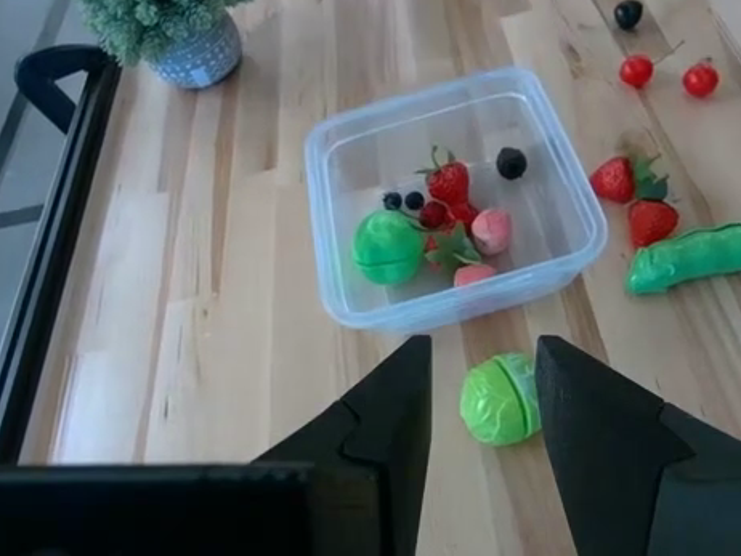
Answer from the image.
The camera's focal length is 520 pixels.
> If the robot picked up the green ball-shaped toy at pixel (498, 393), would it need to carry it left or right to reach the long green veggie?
Right.
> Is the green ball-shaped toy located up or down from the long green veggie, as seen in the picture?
Down.
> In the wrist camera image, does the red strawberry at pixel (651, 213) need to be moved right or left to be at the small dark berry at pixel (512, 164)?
Left.
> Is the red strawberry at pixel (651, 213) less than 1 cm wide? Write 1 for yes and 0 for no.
0
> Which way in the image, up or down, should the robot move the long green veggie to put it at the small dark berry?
Up.
